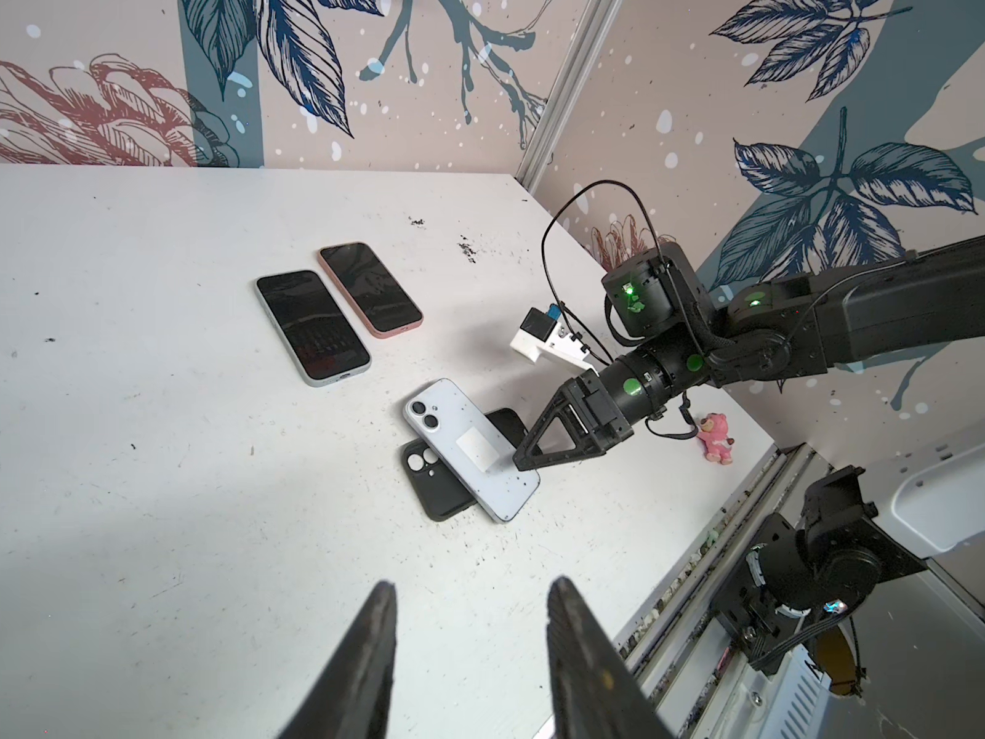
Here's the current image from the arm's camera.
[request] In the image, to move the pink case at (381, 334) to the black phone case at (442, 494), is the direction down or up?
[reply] down
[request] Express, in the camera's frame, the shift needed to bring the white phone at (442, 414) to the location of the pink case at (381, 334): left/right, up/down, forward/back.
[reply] 0.074 m left, then 0.080 m up, then 0.047 m forward
